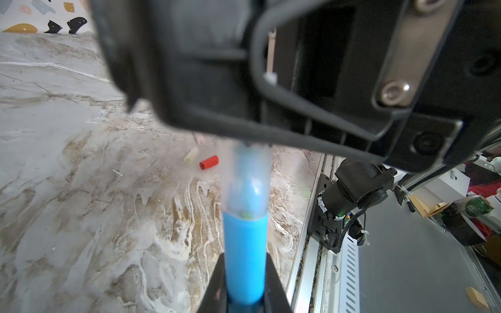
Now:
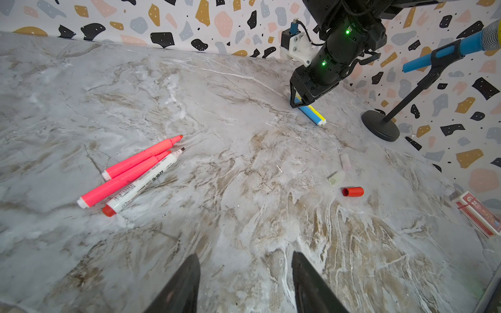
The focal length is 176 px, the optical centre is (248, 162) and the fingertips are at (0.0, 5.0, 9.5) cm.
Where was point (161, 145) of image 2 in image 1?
out of view
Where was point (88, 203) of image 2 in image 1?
out of view
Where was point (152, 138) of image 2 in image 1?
out of view
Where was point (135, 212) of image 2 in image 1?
out of view
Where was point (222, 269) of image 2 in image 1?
out of view
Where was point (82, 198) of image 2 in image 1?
out of view
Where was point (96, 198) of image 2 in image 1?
out of view
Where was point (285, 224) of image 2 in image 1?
[136, 233]
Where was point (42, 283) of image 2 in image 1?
out of view
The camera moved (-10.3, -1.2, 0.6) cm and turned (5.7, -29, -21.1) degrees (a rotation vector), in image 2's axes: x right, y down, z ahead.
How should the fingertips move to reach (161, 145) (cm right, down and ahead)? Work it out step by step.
Same point in image 1: out of view, so can't triangulate
Depth by eye ≈ 27.2 cm
Right of the camera ≈ -13.3 cm
Down from the camera ≈ -2.4 cm
From the fingertips = (right, down, depth) − fingertips = (-13.3, -2.4, 27.2) − (0.0, 5.0, 9.5) = (-13.3, -7.4, 17.7) cm
If I closed now, would that point be between the fingertips? no
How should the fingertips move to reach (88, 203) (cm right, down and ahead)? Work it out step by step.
Same point in image 1: out of view, so can't triangulate
Depth by eye ≈ 20.2 cm
Right of the camera ≈ -18.4 cm
Down from the camera ≈ 4.4 cm
From the fingertips = (right, down, depth) − fingertips = (-18.4, 4.4, 20.2) − (0.0, 5.0, 9.5) = (-18.4, -0.6, 10.7) cm
If I closed now, would that point be between the fingertips? no
